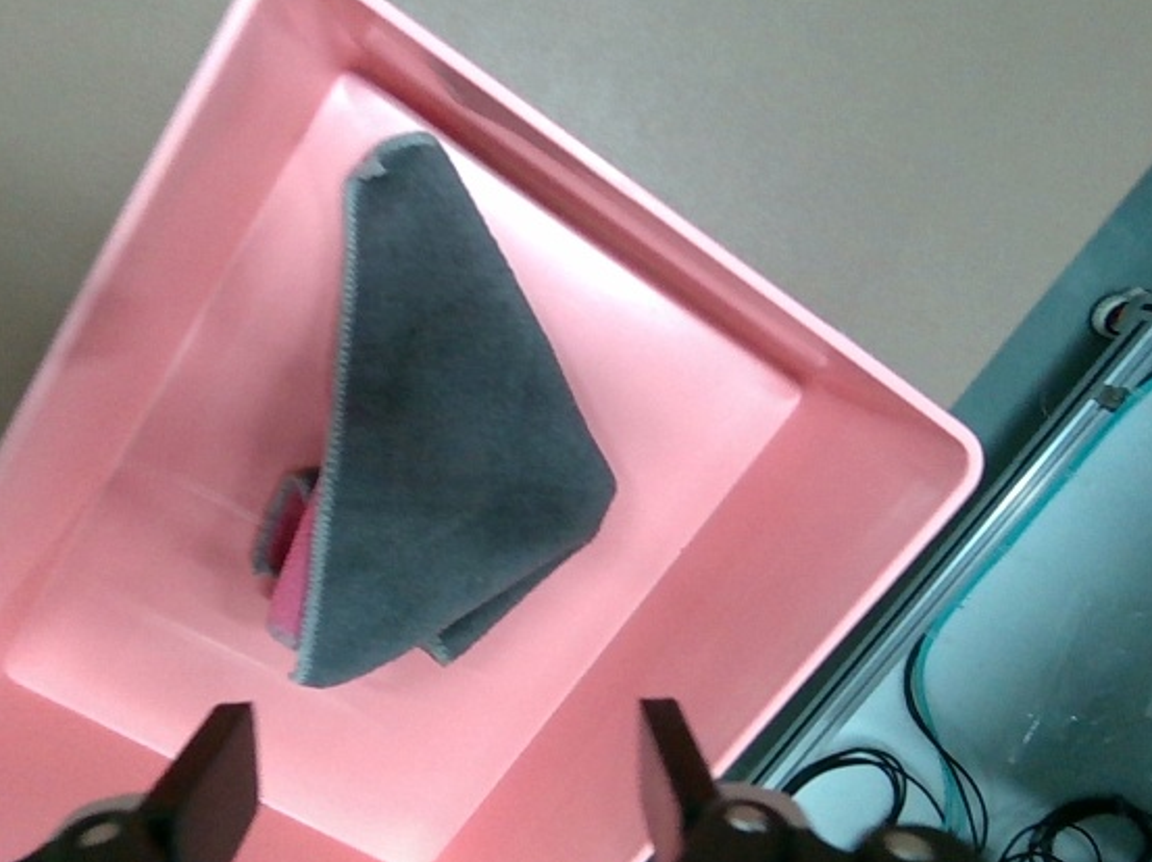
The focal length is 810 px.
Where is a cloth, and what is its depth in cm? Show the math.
Position in the image: (448, 477)
Opposite edges: (334, 404), (596, 446)
Size in the image = √((596 − 334)² + (446 − 404)²) = 265 px
Actual size ≈ 10.6 cm
Depth = focal length × actual size ÷ size in the image = 810 × 10.6 ÷ 265 = 32.4 cm
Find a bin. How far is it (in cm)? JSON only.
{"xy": [163, 321], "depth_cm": 27.8}
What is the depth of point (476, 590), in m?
0.328
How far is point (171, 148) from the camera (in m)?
0.203
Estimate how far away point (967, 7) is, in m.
0.293
